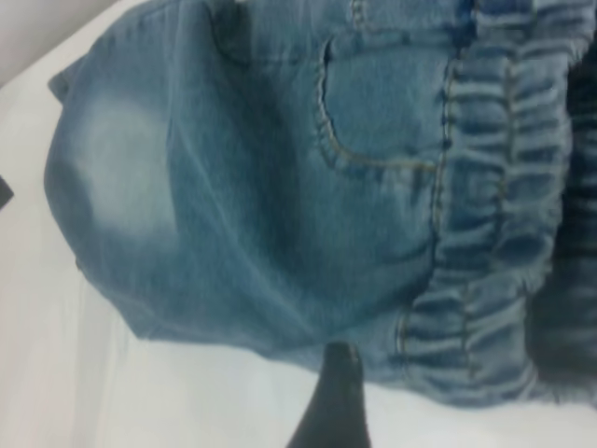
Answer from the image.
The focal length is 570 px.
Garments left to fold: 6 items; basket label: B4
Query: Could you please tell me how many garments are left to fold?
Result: 6 items
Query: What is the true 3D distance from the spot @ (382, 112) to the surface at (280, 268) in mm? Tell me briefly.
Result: Roughly 77 mm in a straight line.
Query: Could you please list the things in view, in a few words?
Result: Denim garment, white surface, dark gripper tips
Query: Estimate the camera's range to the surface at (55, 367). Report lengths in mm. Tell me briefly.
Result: Looks like 622 mm.
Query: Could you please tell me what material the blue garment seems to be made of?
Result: Blue denim
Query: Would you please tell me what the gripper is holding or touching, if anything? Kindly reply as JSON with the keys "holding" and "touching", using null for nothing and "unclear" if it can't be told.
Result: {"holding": null, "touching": "unclear"}
